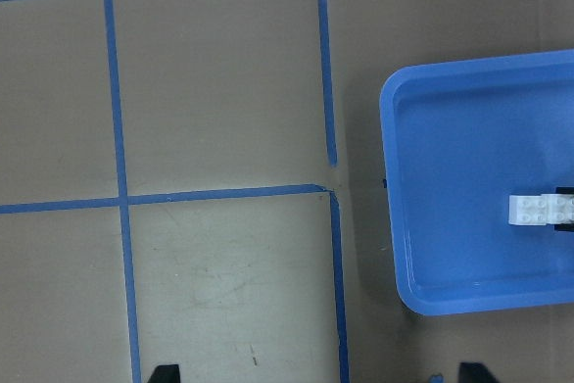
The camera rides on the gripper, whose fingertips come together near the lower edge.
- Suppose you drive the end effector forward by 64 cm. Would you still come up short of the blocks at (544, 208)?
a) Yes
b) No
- b
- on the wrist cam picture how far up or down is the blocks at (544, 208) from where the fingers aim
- 2.0 cm up.
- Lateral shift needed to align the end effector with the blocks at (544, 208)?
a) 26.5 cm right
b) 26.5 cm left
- a
